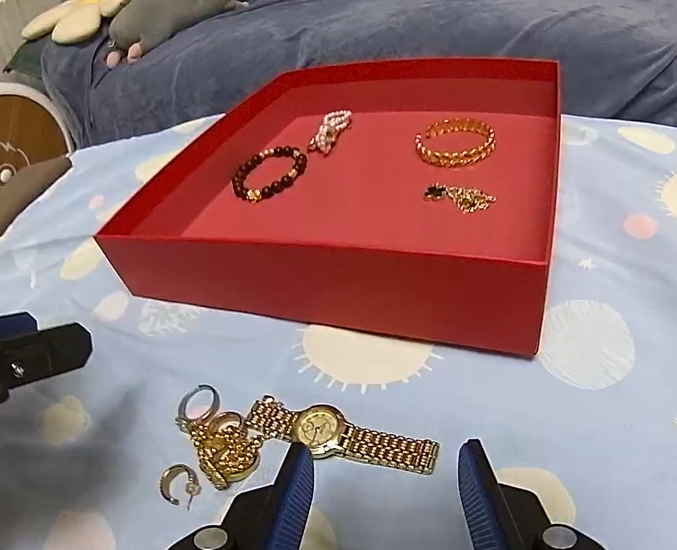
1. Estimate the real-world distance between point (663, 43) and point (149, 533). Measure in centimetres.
88.4
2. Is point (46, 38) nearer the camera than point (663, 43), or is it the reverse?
point (663, 43)
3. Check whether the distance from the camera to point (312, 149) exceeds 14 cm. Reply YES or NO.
YES.
